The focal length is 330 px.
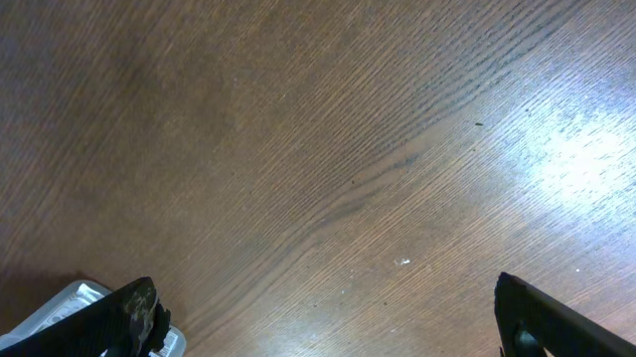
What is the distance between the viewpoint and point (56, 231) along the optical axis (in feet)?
0.86

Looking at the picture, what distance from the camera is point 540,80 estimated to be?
0.675 ft

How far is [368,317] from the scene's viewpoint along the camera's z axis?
0.921 ft

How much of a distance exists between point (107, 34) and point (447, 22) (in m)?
0.21

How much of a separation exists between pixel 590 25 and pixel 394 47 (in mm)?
114

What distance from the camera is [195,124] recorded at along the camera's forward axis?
0.740 feet

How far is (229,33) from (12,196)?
220 millimetres

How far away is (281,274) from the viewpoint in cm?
26.8

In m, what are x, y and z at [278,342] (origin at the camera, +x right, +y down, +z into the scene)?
(-0.036, 0.149, 0.296)

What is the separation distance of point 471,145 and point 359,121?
78 mm

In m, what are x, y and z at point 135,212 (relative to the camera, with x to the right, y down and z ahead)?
(-0.143, 0.027, 0.253)

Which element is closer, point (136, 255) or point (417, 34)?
point (417, 34)

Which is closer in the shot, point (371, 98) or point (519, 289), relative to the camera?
point (519, 289)

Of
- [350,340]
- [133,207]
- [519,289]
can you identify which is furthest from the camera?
[350,340]

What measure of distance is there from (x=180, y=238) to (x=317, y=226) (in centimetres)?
11.1

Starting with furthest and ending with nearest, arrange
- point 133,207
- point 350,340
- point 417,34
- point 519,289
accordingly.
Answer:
point 350,340 > point 133,207 > point 417,34 > point 519,289

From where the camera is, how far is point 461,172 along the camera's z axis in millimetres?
230

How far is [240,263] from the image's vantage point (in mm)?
266

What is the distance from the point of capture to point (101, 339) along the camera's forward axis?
2.69 inches

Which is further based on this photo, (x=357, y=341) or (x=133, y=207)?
(x=357, y=341)

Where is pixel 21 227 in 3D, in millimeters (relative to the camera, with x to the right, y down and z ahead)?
(-244, 41, 263)

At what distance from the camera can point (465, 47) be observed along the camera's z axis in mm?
201

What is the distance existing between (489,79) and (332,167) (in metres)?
0.12
